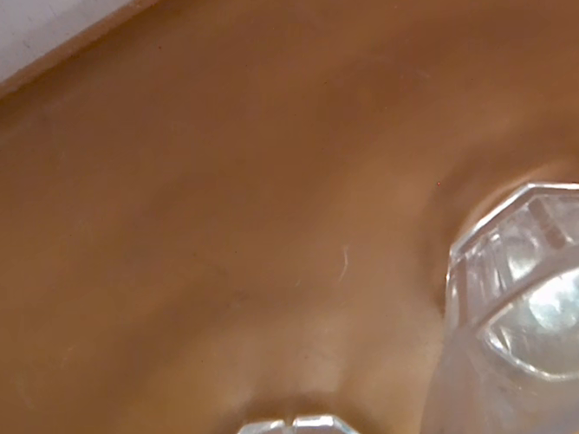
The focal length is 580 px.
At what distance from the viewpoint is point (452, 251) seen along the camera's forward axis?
16.1 centimetres

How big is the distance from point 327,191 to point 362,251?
0.063ft

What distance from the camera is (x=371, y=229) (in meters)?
0.164

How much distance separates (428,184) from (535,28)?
0.049 meters

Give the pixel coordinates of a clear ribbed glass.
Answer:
(554,297)

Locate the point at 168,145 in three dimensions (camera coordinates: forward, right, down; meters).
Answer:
(0.167, -0.030, -0.019)

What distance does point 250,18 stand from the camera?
6.08 inches

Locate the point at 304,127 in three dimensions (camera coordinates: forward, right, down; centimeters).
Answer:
(15.9, 0.5, -2.3)

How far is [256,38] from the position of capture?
15.6 cm

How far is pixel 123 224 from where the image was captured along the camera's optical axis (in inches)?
6.89

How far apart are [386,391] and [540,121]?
8.6 cm

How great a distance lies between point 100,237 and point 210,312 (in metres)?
0.035

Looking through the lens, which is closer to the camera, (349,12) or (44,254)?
(349,12)

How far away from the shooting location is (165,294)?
17.8 cm

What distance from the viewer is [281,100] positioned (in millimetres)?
159

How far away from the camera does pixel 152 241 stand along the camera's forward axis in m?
0.175

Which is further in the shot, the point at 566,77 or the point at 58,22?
the point at 58,22
